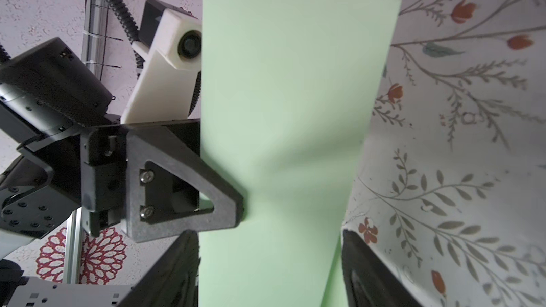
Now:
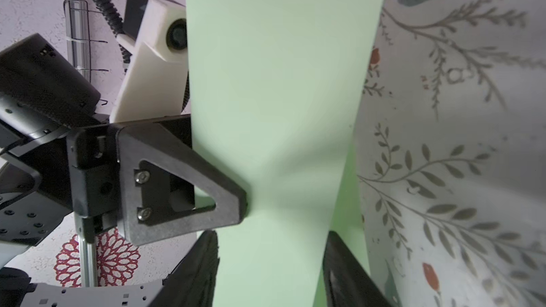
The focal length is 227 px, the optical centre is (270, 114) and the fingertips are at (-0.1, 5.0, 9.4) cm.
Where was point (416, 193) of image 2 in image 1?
[429, 211]
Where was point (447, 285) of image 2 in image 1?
[452, 289]
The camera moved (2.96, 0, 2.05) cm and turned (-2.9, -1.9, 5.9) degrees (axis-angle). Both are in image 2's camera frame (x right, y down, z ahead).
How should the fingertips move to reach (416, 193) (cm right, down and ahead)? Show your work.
In image 1: (429, 211)
Lens distortion: small
Corrected for the turn = (429, 211) rotated by (2.9, 1.9, -5.9) degrees = (446, 183)
Shift in x = 446 - 416 = 30 px
Pixels from centre = 446 - 270 = 176 px
Depth = (focal length * move right - pixels from centre * move ahead) / shift = (227 * 2.96 - 176 * 2.05) / 30 = (671.92 - 360.8) / 30 = 311.12 / 30 = 10.4 cm
Right of the camera ≈ 6.7 cm
Down from the camera ≈ 3.4 cm
From the fingertips = (right, down, depth) - fingertips = (6.7, 3.4, 10.4) - (-0.1, 5.0, 9.4) = (6.8, -1.6, 1.0) cm
Is that point where the fingertips would close? no
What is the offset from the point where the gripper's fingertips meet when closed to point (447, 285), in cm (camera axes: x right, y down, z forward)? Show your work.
In image 1: (452, 289)
Lens distortion: small
Corrected for the turn = (452, 289) rotated by (2.9, 1.9, -5.9) degrees = (475, 256)
Shift in y = 256 - 285 = -29 px
Pixels from centre = 256 - 114 = 142 px
Depth = (focal length * move down - pixels from centre * move ahead) / shift = (227 * 0 - 142 * 2.05) / (-29) = (0 - 291.1) / (-29) = -291.1 / (-29) = 10.0 cm
Right of the camera ≈ 7.8 cm
Down from the camera ≈ 7.1 cm
From the fingertips = (right, down, depth) - fingertips = (7.8, 7.1, 10.0) - (-0.1, 5.0, 9.4) = (7.9, 2.1, 0.6) cm
Is that point where the fingertips would close? no
